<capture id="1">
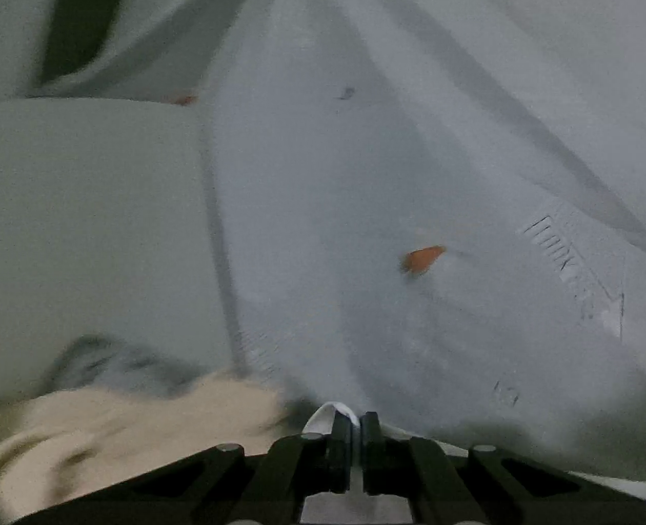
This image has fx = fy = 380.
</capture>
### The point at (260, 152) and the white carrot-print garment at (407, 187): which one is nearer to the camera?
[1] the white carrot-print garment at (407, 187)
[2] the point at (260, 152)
1

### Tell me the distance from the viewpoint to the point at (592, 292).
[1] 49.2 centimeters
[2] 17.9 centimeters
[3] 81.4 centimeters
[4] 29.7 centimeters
4

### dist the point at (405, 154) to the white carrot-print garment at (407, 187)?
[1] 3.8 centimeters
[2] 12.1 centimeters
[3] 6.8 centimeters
1

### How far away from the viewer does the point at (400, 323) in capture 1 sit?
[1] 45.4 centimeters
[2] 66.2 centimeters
1

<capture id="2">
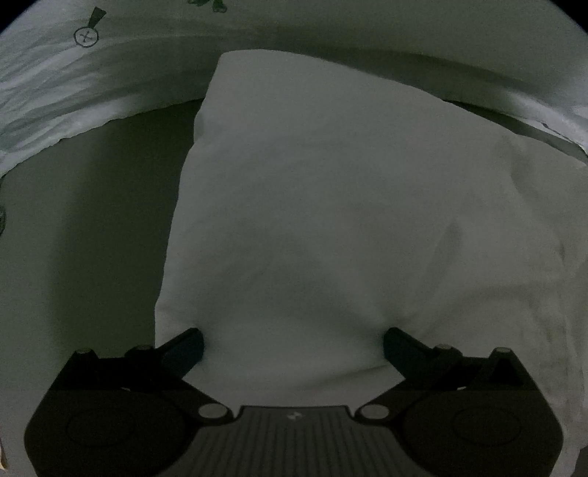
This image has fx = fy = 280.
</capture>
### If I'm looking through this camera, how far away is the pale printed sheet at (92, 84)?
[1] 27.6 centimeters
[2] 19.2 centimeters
2

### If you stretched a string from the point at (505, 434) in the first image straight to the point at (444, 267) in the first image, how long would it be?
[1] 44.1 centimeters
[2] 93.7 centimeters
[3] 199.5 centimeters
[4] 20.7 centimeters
4

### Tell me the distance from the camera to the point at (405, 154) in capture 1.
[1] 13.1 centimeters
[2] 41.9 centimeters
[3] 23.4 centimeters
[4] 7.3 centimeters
2

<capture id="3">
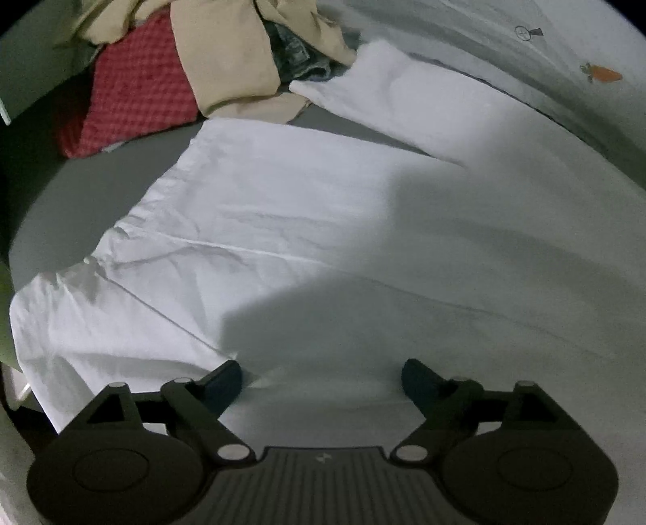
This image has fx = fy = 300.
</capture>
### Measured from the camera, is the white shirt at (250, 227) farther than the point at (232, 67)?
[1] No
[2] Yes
1

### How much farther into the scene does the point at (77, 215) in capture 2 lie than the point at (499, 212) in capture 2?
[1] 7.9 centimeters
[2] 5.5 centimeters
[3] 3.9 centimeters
2

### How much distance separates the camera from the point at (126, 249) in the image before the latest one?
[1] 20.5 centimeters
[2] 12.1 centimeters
1

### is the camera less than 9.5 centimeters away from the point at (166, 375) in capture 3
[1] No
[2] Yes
1

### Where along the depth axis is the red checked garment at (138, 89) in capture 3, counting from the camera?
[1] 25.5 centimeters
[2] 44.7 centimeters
1

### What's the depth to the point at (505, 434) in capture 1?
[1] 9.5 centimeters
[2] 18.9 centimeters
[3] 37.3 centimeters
3

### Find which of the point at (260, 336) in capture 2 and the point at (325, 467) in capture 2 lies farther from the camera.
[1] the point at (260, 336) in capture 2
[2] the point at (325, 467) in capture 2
1

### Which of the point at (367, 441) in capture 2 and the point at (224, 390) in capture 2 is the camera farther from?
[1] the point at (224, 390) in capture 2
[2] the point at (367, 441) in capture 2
1

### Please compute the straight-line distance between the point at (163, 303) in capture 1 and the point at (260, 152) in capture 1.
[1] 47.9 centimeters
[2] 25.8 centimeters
2

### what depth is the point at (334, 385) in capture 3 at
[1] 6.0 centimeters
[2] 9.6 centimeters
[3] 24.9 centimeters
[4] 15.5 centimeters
4

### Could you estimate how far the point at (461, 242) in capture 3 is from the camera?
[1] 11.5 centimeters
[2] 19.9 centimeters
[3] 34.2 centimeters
2

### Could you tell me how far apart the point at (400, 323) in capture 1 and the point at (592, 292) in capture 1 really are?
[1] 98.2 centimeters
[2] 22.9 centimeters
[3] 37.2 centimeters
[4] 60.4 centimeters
2

